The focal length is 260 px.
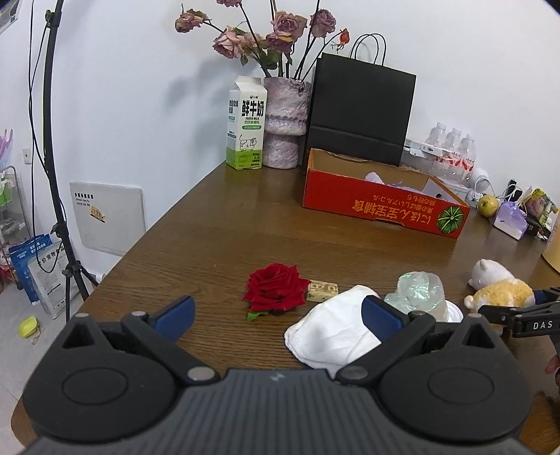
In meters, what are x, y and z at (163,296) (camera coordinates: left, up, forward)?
(0.113, -0.063, 0.236)

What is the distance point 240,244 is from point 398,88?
55.8 centimetres

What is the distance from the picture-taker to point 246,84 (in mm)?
554

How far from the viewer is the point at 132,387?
48 mm

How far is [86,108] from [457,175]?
135.1 centimetres

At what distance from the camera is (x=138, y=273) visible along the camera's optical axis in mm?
258

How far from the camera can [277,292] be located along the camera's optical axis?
0.222 metres

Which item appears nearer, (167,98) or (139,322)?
(139,322)

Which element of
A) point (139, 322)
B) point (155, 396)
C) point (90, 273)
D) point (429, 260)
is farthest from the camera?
point (90, 273)

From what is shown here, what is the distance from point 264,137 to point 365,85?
0.979 ft

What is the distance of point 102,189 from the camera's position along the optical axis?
0.872 meters

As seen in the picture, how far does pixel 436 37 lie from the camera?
1.725 ft

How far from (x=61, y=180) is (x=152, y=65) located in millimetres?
695

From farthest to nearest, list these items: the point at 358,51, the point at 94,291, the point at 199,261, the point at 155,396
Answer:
the point at 358,51 > the point at 199,261 > the point at 94,291 > the point at 155,396

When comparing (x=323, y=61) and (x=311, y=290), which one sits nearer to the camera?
(x=311, y=290)

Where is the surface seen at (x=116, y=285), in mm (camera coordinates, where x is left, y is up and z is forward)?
(172, -56, 235)

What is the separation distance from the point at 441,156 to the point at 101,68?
115.7 centimetres

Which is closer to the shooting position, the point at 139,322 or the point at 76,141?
the point at 139,322

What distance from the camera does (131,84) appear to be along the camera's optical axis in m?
0.686

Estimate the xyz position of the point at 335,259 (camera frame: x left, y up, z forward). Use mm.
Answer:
(-74, -34, 331)

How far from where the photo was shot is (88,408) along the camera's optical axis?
3.6 cm

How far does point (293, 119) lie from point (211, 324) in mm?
543

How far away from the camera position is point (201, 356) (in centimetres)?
18.5
